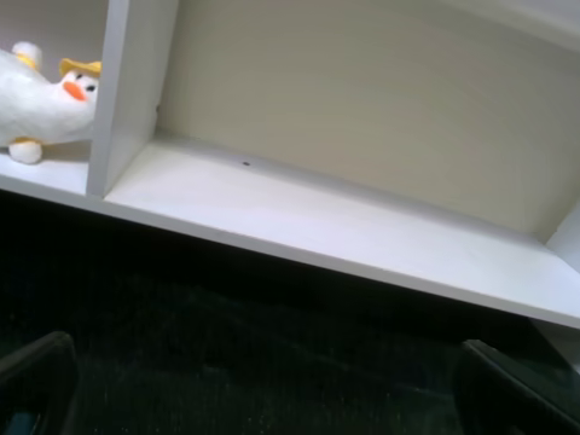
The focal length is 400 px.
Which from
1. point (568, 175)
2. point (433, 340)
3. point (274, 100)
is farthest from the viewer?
point (568, 175)

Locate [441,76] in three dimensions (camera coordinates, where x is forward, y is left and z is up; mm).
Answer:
(492, -183, 171)

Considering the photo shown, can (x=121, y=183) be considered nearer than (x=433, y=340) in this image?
Yes

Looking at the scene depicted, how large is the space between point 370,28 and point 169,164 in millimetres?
276

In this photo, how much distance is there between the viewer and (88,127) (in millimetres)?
317

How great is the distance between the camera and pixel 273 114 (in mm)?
495

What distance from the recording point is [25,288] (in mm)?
315

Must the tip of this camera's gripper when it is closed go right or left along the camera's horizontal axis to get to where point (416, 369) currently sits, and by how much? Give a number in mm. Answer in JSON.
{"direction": "right", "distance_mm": 127}

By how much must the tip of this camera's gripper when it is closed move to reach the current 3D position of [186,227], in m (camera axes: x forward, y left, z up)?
(0.214, 0.077, 0.023)

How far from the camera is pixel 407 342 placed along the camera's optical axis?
16.55 inches

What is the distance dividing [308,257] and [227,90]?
0.835 feet

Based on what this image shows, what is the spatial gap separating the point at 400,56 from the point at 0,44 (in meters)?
0.459

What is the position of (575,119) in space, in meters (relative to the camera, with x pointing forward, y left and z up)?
(0.532, -0.367, 0.127)

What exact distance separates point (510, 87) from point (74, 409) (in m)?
0.564

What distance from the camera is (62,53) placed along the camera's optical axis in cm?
43.4

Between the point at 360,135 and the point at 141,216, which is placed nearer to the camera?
the point at 141,216

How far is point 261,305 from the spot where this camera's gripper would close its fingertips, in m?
0.304

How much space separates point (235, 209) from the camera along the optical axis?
0.355m

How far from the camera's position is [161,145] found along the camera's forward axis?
0.446 m

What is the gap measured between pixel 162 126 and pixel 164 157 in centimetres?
9.3

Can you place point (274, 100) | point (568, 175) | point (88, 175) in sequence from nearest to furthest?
point (88, 175)
point (274, 100)
point (568, 175)

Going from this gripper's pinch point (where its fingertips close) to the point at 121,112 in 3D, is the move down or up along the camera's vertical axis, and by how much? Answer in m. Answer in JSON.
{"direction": "up", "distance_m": 0.111}

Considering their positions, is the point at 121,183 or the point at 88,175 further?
the point at 121,183

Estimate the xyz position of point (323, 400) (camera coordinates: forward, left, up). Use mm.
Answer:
(315, -26, -146)

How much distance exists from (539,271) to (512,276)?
0.228ft

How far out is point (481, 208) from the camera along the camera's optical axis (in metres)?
0.582

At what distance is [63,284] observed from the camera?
0.332m
